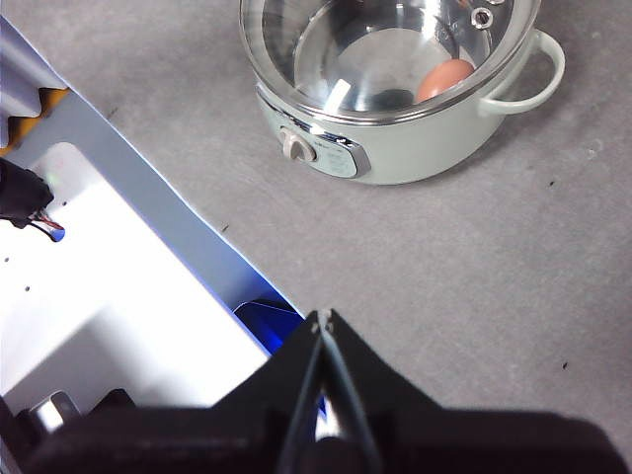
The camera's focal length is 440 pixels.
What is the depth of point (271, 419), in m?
0.060
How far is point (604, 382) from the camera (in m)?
0.370
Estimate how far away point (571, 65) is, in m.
0.448
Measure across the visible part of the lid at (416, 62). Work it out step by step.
Real span ≈ 18.9 cm
Endpoints: (252, 62), (507, 62)
Span in the image = 507 - 252 = 255 px
